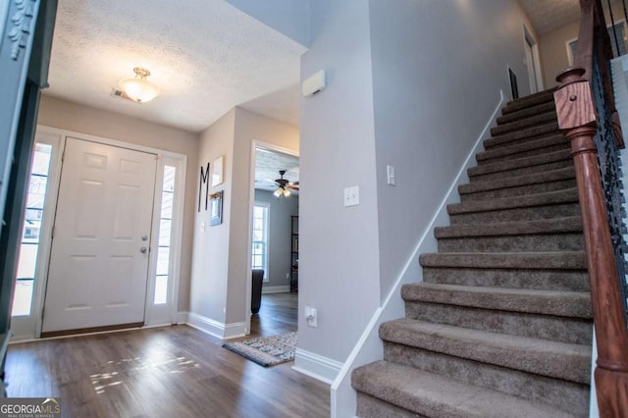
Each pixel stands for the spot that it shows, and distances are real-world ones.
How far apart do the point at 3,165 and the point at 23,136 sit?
1.18 ft

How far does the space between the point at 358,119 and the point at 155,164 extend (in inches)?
124

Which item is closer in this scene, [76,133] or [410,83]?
[410,83]

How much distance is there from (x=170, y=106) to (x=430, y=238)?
3306 millimetres

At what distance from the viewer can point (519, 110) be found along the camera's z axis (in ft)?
12.6

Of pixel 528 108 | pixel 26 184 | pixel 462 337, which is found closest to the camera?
pixel 26 184

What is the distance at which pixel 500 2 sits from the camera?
186 inches

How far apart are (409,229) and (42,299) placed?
12.3 ft

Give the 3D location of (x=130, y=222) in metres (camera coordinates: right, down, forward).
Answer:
(-2.26, 0.16, 3.95)

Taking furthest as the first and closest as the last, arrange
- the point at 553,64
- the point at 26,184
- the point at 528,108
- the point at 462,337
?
the point at 553,64, the point at 528,108, the point at 462,337, the point at 26,184

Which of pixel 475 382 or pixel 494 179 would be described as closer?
pixel 475 382

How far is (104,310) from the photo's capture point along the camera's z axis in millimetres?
3686

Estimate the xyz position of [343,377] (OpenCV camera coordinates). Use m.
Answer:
(0.15, 0.84, 1.59)

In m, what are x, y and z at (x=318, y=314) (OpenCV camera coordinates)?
(0.03, 0.77, 2.34)

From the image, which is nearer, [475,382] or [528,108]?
[475,382]

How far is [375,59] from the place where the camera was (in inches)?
88.3

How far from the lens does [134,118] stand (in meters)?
4.18

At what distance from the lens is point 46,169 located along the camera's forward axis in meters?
3.52

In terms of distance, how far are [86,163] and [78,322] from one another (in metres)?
1.79

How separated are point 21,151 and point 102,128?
10.3ft

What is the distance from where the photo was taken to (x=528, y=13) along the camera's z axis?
18.5 feet

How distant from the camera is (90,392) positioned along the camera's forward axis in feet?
6.63

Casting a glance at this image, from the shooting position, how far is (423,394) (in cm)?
138
